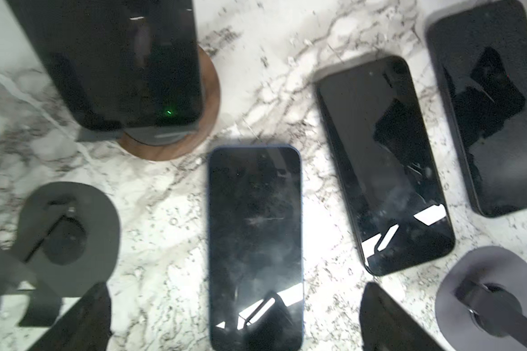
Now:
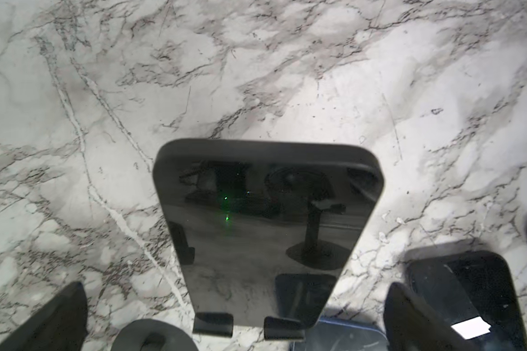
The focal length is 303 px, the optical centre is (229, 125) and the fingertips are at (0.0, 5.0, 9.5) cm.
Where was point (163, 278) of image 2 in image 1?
[66, 138]
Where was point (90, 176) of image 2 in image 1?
out of view
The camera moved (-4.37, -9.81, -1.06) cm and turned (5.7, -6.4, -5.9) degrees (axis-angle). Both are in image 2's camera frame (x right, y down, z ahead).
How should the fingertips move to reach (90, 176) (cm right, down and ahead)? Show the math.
Same point in image 1: out of view, so can't triangulate
Estimated depth: about 26.7 cm
Right of the camera: about -12.3 cm
Down from the camera: about 4.2 cm
From the fingertips = (right, down, depth) - fingertips = (-12.3, 4.2, 26.7) - (0.0, 5.0, 9.5) = (-12.3, -0.8, 17.2) cm
Between the fingers? no
